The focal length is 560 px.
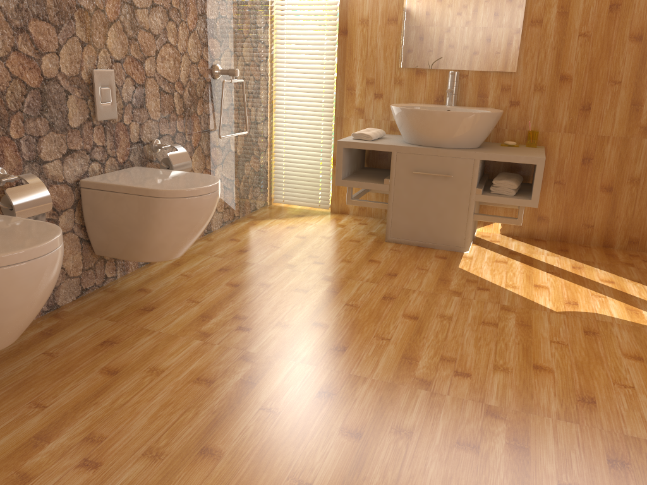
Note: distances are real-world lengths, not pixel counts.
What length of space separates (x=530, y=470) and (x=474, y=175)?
186 centimetres

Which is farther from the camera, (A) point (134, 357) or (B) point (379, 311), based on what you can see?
(B) point (379, 311)

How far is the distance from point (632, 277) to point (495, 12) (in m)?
1.66

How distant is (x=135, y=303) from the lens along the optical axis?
2360 millimetres

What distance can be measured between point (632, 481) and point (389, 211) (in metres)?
2.03

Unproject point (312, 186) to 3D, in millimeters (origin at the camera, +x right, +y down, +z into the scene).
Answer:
(-78, -393, 3941)

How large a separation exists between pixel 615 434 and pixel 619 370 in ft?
1.38

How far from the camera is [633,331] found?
228 cm

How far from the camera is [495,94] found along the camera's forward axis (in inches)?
132

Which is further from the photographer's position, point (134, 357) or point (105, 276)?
point (105, 276)

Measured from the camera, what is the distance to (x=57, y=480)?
1366 millimetres

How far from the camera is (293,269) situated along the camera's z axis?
9.22 feet

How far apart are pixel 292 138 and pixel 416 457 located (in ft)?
9.04

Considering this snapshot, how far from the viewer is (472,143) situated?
3088 mm

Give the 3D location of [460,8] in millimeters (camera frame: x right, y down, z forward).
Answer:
(801, -1371, 3282)

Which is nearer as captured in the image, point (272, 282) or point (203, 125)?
point (272, 282)

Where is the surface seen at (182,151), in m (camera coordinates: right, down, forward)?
(-0.68, -0.44, 2.70)

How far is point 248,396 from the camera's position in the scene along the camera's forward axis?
1734 mm

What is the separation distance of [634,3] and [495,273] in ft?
5.37

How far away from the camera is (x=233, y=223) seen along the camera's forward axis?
11.6 ft

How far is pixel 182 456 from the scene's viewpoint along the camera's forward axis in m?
1.47

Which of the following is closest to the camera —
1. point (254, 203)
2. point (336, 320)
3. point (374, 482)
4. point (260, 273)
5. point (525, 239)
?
point (374, 482)

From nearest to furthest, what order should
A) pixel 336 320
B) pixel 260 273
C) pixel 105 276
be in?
pixel 336 320
pixel 105 276
pixel 260 273
